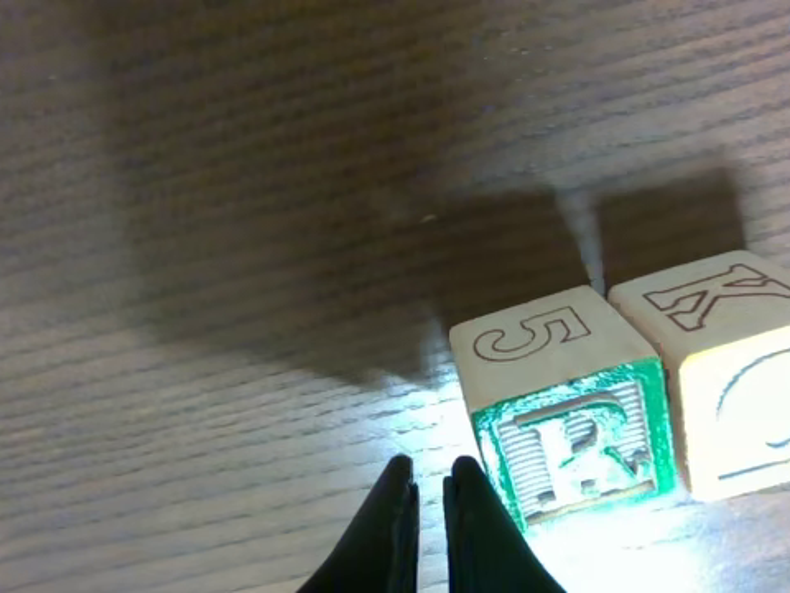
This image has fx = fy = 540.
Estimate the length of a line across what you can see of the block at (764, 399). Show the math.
Actual size ≈ 4.0 cm
Edges: (726, 255), (786, 479)
Apparent size = sqrt((786 - 726)^2 + (479 - 255)^2) = 232 px
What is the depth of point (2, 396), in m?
0.11
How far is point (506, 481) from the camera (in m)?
0.09
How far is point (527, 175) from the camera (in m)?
0.10
